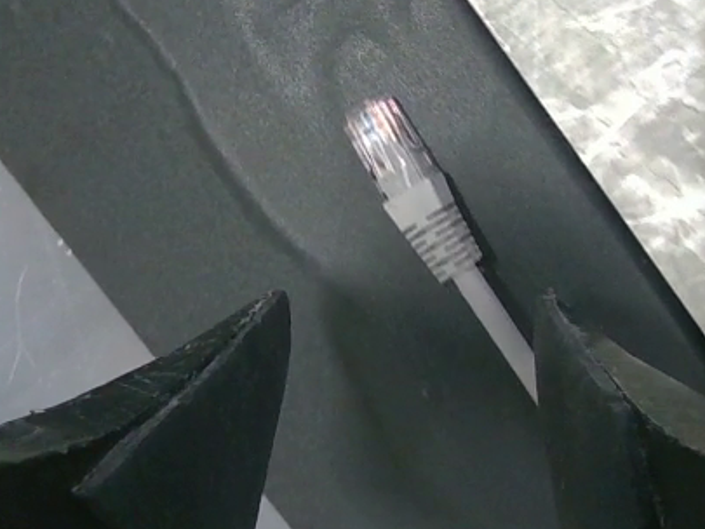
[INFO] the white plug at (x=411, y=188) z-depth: 153 millimeters
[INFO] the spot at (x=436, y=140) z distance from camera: 156 millimeters
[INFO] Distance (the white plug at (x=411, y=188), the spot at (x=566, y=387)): 62 millimeters
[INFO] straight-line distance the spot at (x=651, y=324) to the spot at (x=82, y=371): 151 millimeters
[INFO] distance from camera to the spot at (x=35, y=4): 175 millimeters
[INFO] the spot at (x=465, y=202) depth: 158 millimeters
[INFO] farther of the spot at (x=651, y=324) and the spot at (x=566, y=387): the spot at (x=651, y=324)
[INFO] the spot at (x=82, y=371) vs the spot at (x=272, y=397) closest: the spot at (x=272, y=397)
